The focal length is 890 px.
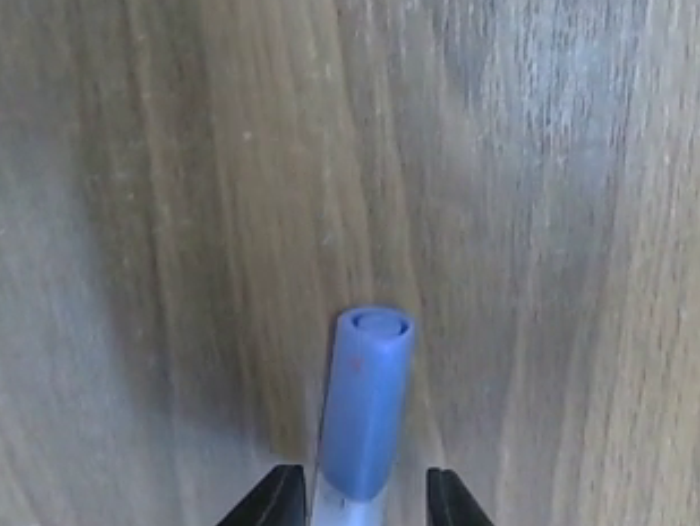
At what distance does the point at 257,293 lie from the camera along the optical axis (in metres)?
0.14

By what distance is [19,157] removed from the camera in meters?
0.13

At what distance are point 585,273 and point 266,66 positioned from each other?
0.06m

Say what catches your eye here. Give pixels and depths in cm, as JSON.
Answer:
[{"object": "blue cap", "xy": [365, 406], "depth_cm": 14.0}]

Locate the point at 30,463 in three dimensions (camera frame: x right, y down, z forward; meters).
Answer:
(-0.054, 0.034, 0.150)

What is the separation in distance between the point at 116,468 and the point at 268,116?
6.7 centimetres

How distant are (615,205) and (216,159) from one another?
0.201 feet

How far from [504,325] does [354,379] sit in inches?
1.07

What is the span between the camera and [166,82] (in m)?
0.13

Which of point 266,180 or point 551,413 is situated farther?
point 551,413

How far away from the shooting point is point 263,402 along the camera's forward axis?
0.488 feet

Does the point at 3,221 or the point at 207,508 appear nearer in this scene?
the point at 3,221

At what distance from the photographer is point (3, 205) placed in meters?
0.13

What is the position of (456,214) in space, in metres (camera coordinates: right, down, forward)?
(0.016, -0.007, 0.137)

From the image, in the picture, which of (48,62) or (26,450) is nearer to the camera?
(48,62)

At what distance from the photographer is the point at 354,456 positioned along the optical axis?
14.3cm

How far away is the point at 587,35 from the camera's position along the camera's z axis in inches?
5.03

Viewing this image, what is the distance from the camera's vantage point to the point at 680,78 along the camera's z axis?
13.1cm
